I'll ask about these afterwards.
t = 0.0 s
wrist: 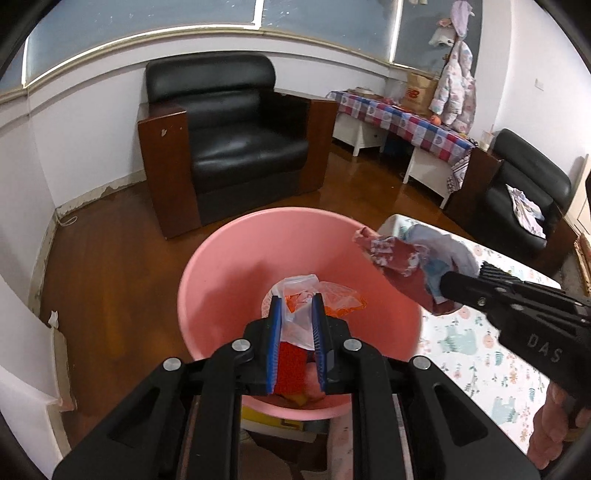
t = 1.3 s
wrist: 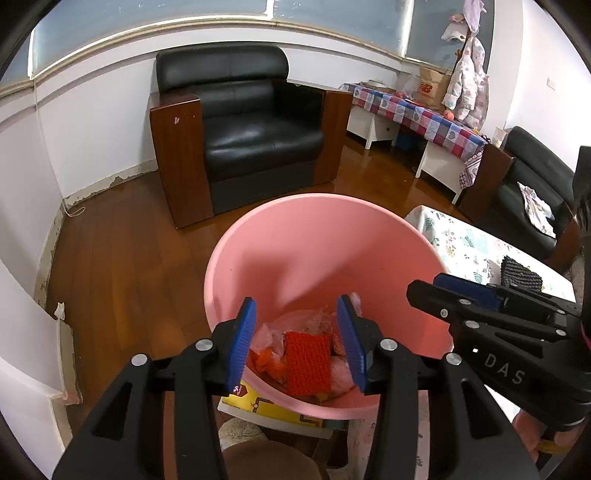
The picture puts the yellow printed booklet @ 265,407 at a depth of two hundred eighty-five millimetres.
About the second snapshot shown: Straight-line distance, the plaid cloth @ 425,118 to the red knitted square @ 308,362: one thousand six hundred forty-six millimetres.
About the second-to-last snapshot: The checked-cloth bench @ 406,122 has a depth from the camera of one thousand three hundred eleven millimetres.
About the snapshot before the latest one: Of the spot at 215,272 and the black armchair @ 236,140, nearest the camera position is the spot at 215,272.
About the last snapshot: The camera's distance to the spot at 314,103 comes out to nine hundred twenty-five millimetres.
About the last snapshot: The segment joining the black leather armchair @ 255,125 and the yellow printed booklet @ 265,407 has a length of one thousand sixty-seven millimetres.
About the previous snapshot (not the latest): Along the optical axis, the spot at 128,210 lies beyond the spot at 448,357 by eight hundred fifty-nine millimetres.
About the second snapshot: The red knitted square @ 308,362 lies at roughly two hundred seventy-five millimetres from the camera.
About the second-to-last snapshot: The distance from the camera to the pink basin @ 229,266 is two hundred fifty-eight millimetres.
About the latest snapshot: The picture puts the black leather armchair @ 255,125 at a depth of nine hundred sixty-one millimetres.
